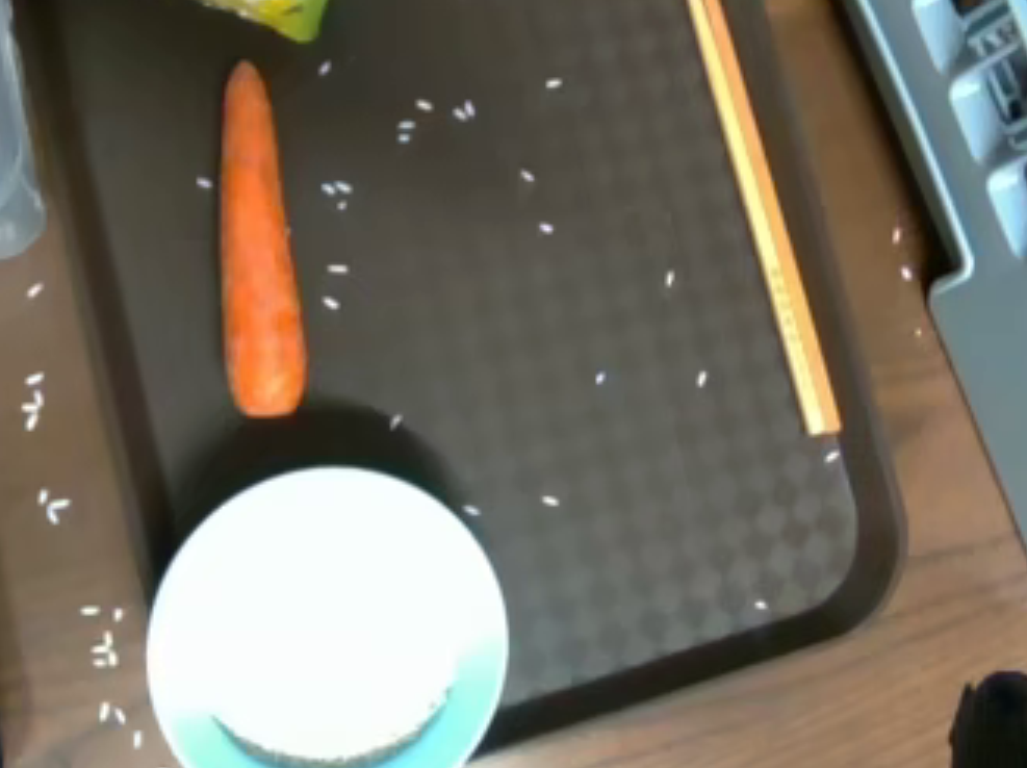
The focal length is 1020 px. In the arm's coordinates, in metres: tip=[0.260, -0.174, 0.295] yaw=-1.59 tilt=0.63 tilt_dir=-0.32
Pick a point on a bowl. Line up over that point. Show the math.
Bowl: pixel (329, 557)
Spot straight below the gripper: (310, 570)
Gap right in the image ≈ 0.007 m
Gap up in the image ≈ 0.005 m
Image right, in the arm's axes = (cos(yaw), sin(yaw)) = (cos(-1.59), sin(-1.59)) = (-0.019, -1.000)
Image up, in the arm's axes = (-sin(yaw), cos(yaw)) = (1.000, -0.019)
Move = gap right · image right + gap up · image up = 0.007 · (-0.019, -1.000) + 0.005 · (1.000, -0.019) = (0.005, -0.007) m
New position = tip + move = (0.260, -0.174) + (0.005, -0.007) = (0.265, -0.181) m
Length of the move = √(0.005² + (-0.007)²) = 0.009 m
Lined up before moving (within 0.02 m)? 0.009 < 0.02, so yes
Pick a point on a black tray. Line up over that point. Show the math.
Black tray: pixel (710, 557)
Spot straight below the gripper: (310, 570)
Gap right in the image ≈ 0.163 m
Gap up in the image ≈ 0.004 m
Image right, in the arm's axes = (cos(yaw), sin(yaw)) = (cos(-1.59), sin(-1.59)) = (-0.019, -1.000)
Image up, in the arm's axes = (-sin(yaw), cos(yaw)) = (1.000, -0.019)
Move = gap right · image right + gap up · image up = 0.163 · (-0.019, -1.000) + 0.004 · (1.000, -0.019) = (0.001, -0.163) m
New position = tip + move = (0.260, -0.174) + (0.001, -0.163) = (0.261, -0.337) m
Length of the move = √(0.001² + (-0.163)²) = 0.163 m
Lined up before moving (within 0.02 m)? 0.163 ≥ 0.02, so no
